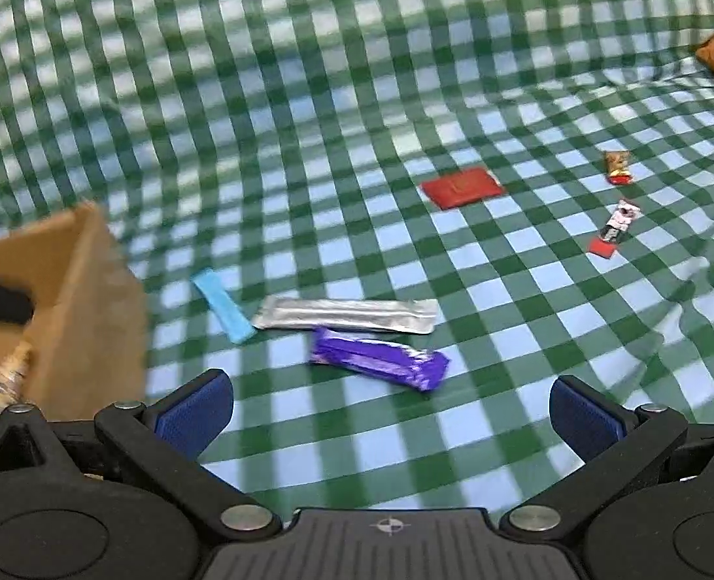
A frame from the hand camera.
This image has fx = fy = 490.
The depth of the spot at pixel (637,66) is sixty-three centimetres.
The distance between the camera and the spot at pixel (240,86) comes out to sixty-three centimetres.
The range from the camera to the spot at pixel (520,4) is sixty centimetres.
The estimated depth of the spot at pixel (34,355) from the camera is forty-two centimetres.
